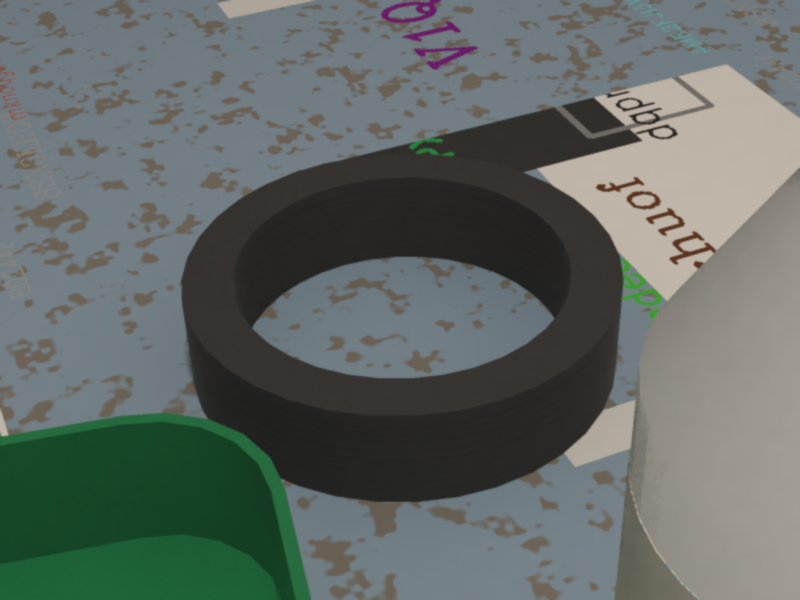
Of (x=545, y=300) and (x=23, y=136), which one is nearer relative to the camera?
(x=545, y=300)

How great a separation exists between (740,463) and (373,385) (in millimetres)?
146

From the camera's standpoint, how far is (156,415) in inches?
10.25

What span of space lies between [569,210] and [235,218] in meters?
0.079

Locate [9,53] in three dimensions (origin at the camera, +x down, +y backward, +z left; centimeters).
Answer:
(-8.0, -45.3, 12.7)

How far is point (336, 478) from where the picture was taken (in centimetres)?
28.6

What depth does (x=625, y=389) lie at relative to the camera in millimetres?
313

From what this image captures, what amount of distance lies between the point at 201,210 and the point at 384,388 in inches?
4.62

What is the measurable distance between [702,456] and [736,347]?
0.012 metres

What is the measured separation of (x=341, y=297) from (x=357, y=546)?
3.26 inches

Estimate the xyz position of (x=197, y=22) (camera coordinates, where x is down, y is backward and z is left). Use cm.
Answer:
(-9.3, -46.8, 6.8)

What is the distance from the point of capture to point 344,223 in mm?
347

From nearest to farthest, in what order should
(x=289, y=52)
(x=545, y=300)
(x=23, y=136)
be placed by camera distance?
(x=545, y=300), (x=23, y=136), (x=289, y=52)

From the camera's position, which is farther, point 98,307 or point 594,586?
point 98,307

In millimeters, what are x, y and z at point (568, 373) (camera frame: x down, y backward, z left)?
(15, -284, -34)

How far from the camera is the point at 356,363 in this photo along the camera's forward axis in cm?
32.3

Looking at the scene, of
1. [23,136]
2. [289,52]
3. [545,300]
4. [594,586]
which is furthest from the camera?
[289,52]

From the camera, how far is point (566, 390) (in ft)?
0.938

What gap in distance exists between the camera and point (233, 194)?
382 mm

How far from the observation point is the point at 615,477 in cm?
29.1

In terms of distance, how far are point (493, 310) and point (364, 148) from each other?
8.4cm

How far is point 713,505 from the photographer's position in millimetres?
142
